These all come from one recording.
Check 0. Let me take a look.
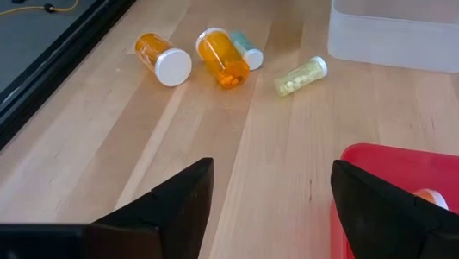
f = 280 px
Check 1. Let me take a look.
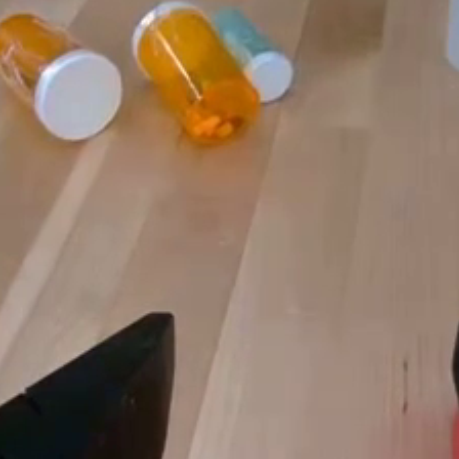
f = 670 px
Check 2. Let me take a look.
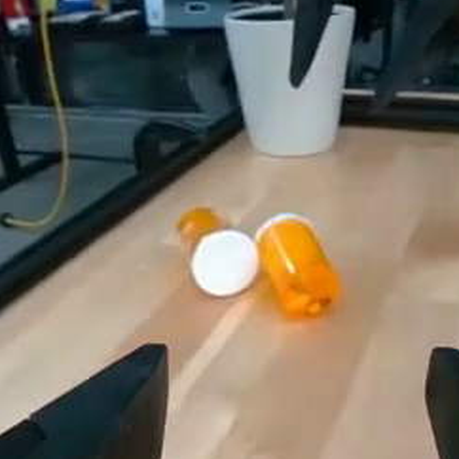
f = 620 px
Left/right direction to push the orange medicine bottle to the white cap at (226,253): left.
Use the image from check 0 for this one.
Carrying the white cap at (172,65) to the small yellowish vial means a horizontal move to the right in the frame.
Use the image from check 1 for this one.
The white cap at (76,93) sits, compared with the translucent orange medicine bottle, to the left in the photo.
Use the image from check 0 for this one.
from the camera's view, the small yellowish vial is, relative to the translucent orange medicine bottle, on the right.
